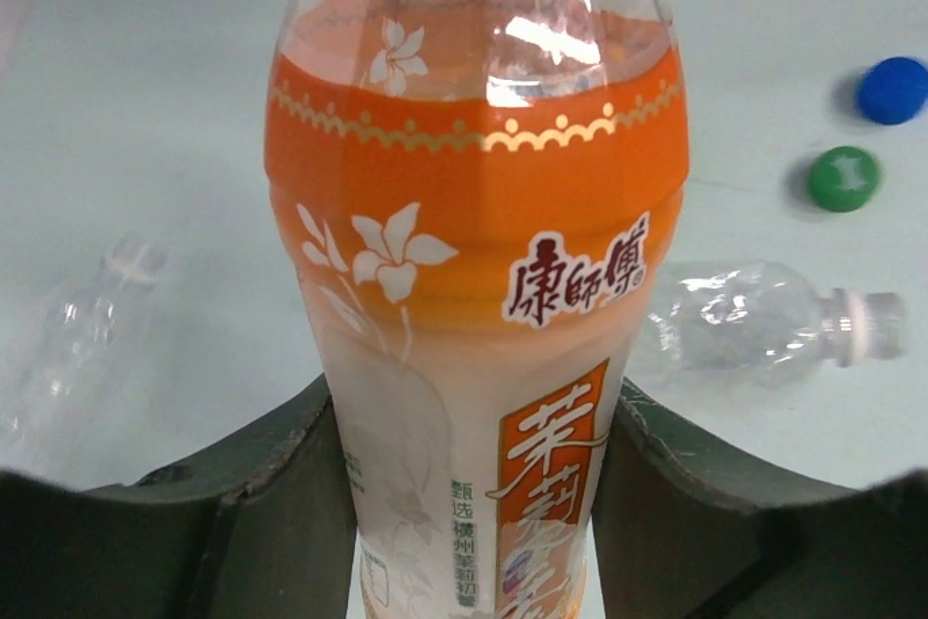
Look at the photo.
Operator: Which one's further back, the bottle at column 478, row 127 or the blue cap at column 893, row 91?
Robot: the blue cap
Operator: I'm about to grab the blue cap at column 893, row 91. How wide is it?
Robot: 3.0 centimeters
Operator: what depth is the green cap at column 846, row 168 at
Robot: 26.9 centimeters
